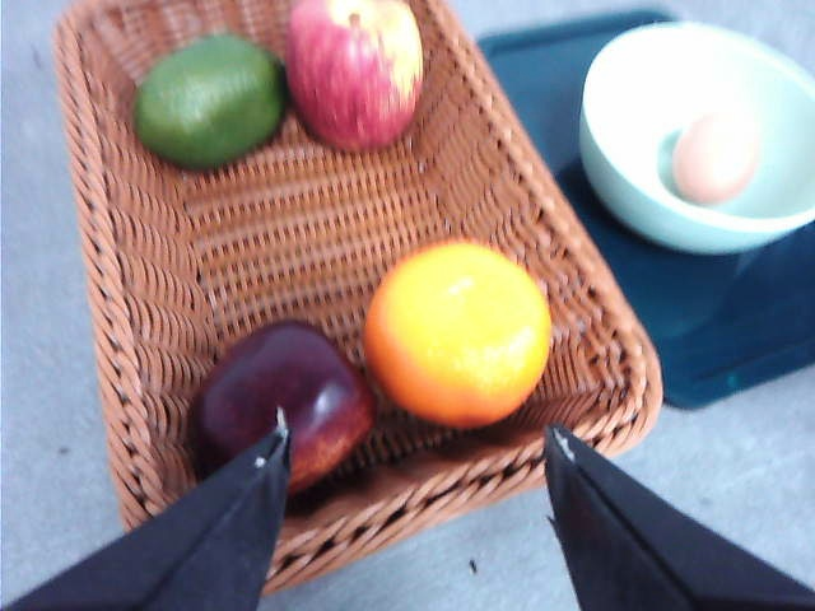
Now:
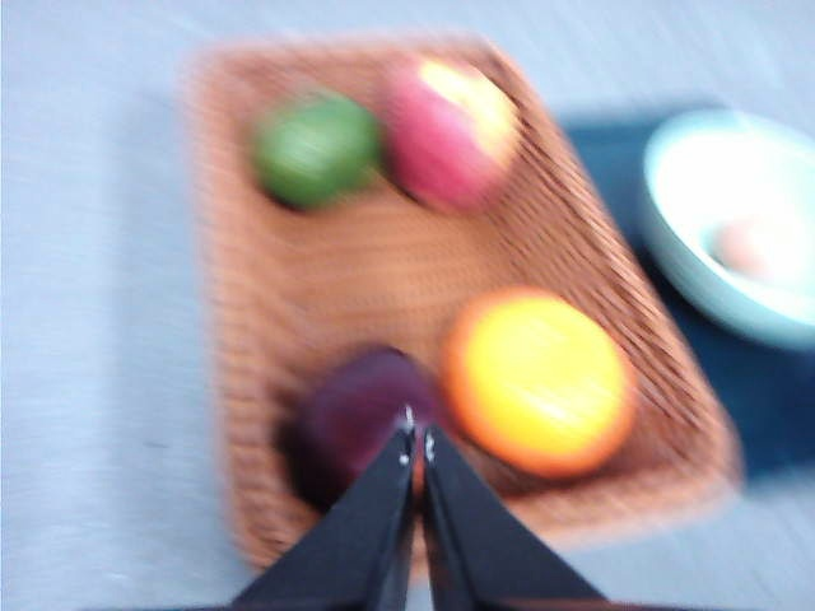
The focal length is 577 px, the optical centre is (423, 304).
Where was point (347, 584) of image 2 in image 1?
on the gripper
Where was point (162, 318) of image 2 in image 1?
[51, 308]
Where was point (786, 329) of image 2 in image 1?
[718, 236]
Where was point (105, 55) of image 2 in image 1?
out of view
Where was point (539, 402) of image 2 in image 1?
[455, 357]
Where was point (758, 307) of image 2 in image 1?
[686, 218]
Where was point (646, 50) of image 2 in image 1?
out of view
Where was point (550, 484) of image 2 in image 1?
[482, 433]
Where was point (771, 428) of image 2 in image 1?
[709, 339]
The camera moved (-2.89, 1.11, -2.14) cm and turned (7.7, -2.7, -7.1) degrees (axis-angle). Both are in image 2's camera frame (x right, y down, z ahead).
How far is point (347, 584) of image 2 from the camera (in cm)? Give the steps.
In image 1: it moves with the camera, so can't triangulate
Estimated depth ≈ 7.1 cm
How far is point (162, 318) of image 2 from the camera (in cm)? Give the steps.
In image 1: (51, 308)
Lens distortion: small
Corrected for the turn = (51, 308) rotated by (-7.7, 2.7, 7.1) degrees = (84, 341)
Disparity in x = 84 − 162 = -78 px
Pixels from centre = 84 − 423 = -339 px
Depth = (focal length × move right − pixels from centre × move ahead) ÷ disparity = (577 × (-2.89) − (-339) × (-2.14)) ÷ (-78) = (-1667.53 − 725.46) ÷ (-78) = -2392.99 ÷ (-78) = 30.7 cm
